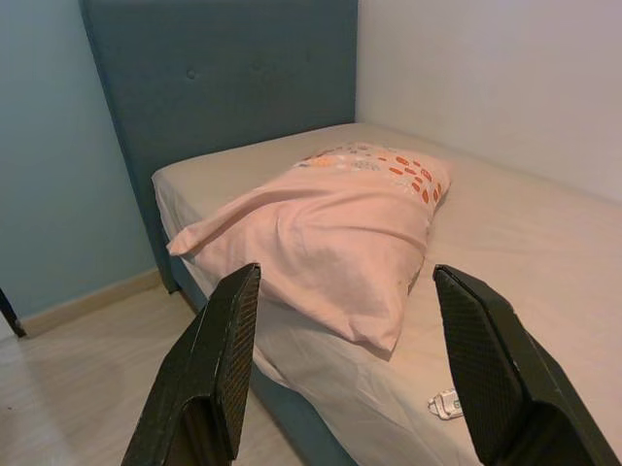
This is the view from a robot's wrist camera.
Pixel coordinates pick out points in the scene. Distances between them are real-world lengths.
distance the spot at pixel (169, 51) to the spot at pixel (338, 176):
641 mm.
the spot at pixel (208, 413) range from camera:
69 mm.
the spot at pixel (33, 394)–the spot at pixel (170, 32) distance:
986 mm.
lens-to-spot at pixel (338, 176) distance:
708 mm.
